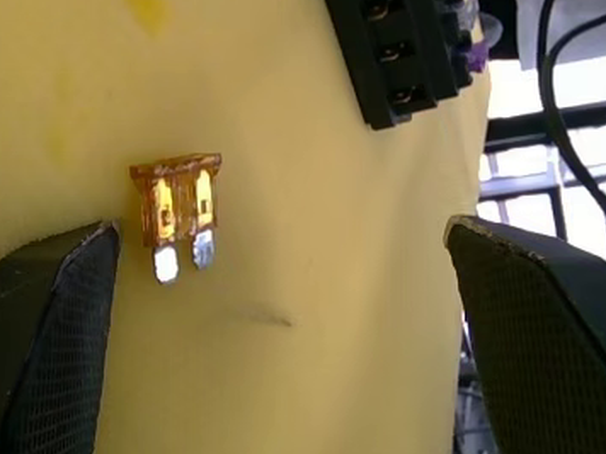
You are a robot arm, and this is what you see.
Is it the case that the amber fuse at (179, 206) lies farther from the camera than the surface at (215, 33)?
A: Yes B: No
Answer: B
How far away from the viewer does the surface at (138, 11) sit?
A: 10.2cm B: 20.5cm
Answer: A
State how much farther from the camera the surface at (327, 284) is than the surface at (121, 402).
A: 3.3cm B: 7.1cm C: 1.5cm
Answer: B
